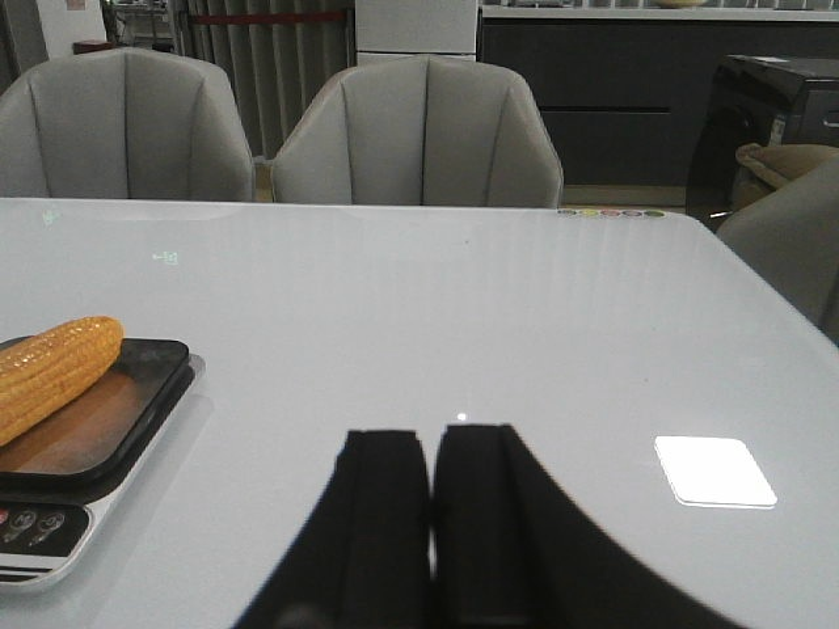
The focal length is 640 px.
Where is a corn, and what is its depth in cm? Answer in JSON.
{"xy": [50, 367], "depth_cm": 36.8}
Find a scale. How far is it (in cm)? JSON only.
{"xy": [66, 472], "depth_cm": 33.5}
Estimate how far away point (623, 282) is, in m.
0.662
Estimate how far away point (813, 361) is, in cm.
52.4
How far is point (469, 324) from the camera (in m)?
0.575
